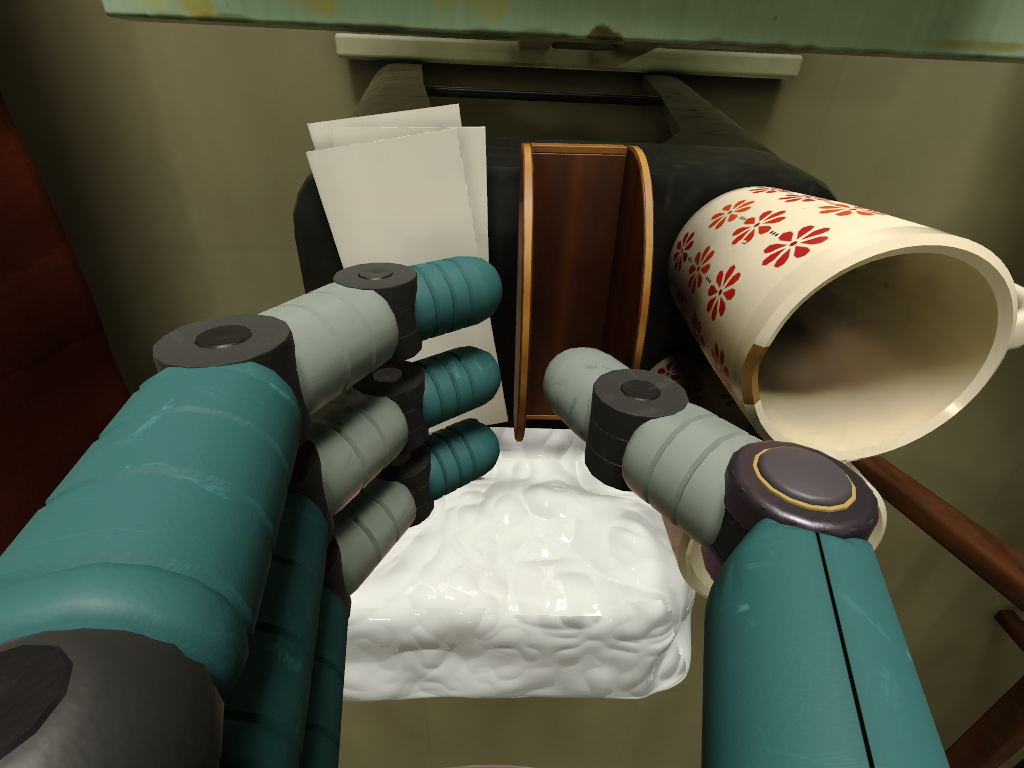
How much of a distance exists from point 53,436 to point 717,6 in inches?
27.00

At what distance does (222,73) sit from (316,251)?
0.571m

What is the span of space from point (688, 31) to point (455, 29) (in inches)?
4.16

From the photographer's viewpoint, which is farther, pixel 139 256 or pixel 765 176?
pixel 139 256

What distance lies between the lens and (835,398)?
0.187 meters

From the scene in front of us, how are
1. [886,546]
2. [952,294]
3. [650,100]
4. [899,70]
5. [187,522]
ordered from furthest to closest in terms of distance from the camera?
[886,546] > [899,70] > [650,100] > [952,294] > [187,522]

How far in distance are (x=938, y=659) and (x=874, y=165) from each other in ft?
4.454

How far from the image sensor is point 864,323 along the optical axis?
19.5 cm

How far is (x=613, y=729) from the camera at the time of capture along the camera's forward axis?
1.483 metres

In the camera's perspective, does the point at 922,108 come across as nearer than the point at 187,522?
No

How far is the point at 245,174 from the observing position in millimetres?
680

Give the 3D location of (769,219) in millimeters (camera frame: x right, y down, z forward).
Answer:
(89, -57, 171)

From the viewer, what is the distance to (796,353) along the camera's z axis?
214 millimetres

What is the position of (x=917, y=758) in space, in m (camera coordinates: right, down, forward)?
(0.060, 0.055, 0.073)

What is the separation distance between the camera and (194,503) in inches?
2.76

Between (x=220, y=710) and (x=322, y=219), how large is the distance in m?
0.209

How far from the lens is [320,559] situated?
119 millimetres

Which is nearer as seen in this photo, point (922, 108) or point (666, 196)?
point (666, 196)

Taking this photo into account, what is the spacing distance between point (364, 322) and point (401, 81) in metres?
0.422

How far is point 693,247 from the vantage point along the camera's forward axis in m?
0.206

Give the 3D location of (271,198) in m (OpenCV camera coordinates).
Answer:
(-0.338, -0.261, 0.697)

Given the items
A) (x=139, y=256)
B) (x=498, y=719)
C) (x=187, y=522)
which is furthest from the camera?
(x=498, y=719)

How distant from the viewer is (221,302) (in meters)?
0.775
